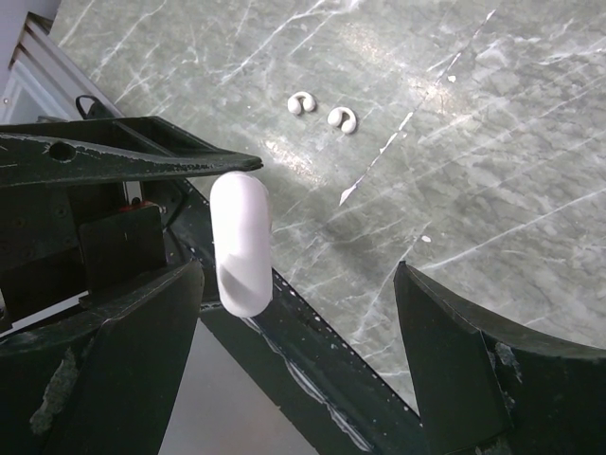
The earbud seen at x=335, y=118 sits on which side of the fingers, left or right?
A) left
B) right
B) right
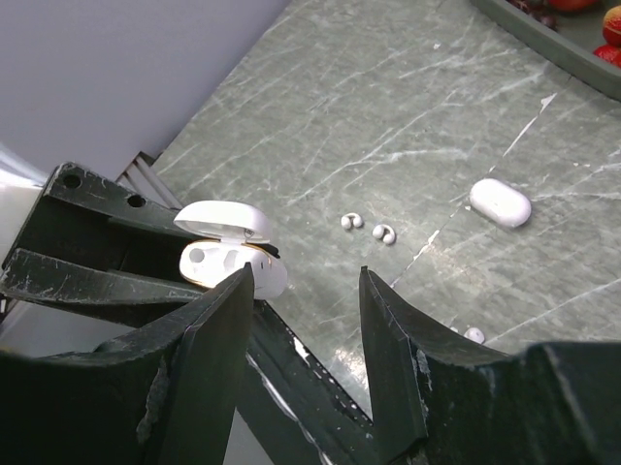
The white charging case seen at x=231, y=227 sits on which side of the fingers, left or right?
A) left
B) right
A) left
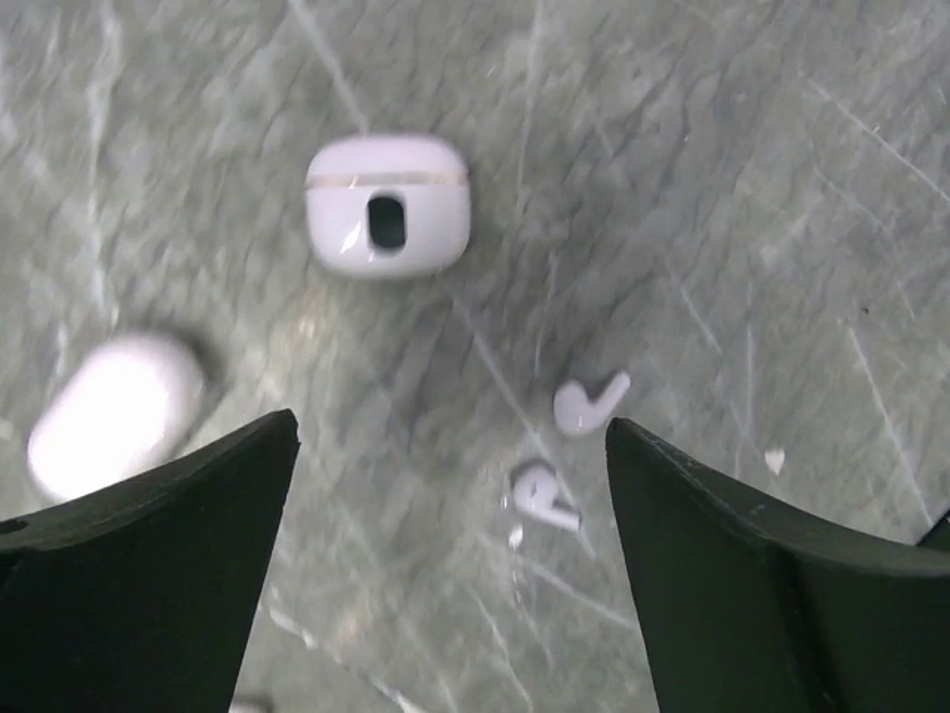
The white charging case seen at x=388, y=196 sits on which side of the fingers, left or right?
A) right
B) left
B) left
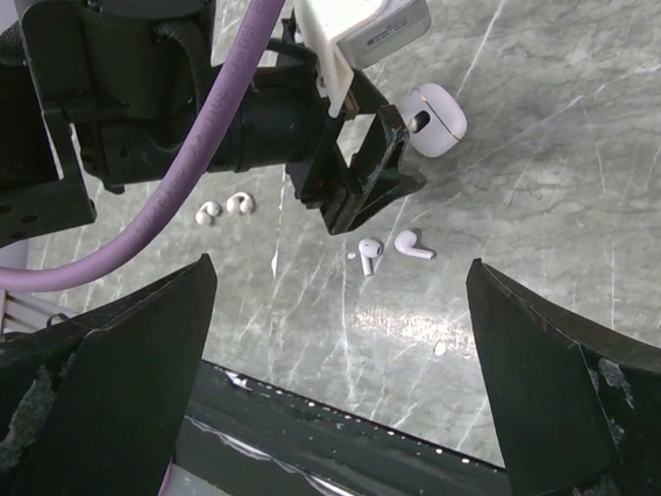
The small white stemmed earbud seen at x=405, y=242 sits on which side of the fingers, left or right?
A) left
B) right
B) right
